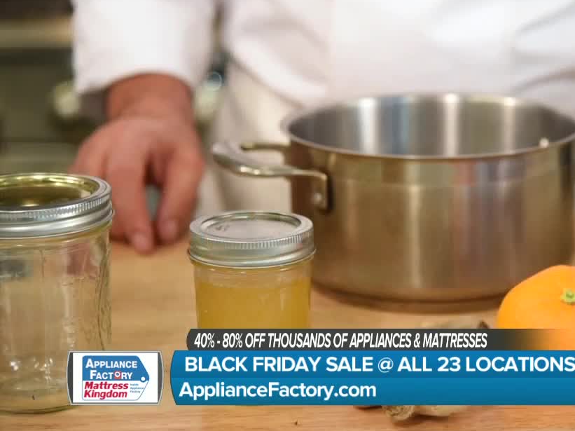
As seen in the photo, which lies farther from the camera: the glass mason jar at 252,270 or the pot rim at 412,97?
pot rim
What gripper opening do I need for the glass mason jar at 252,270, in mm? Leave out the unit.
73
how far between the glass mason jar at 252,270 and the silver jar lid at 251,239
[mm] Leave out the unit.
18
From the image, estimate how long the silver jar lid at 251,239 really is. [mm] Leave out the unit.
72
